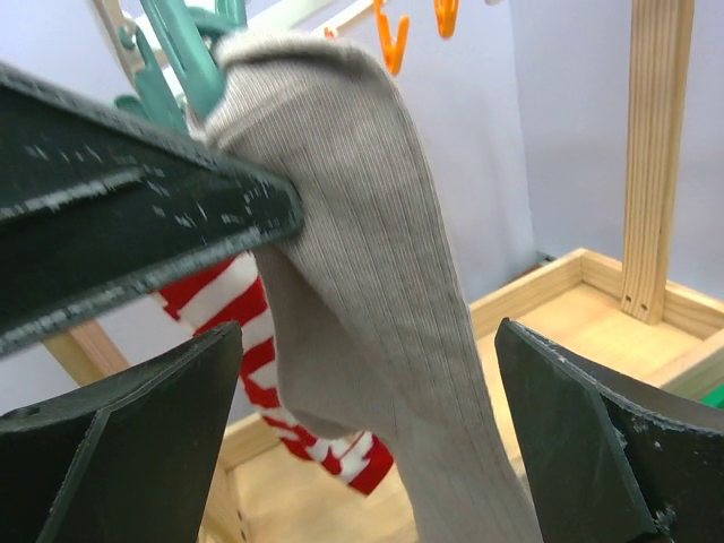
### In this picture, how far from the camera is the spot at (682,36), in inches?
14.3 inches

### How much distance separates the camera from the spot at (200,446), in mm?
115 millimeters

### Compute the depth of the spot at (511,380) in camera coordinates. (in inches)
5.3 inches

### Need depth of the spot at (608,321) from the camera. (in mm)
555 millimeters

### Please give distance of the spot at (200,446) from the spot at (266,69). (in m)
0.095 meters

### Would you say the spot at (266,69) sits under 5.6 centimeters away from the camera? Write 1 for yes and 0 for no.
0

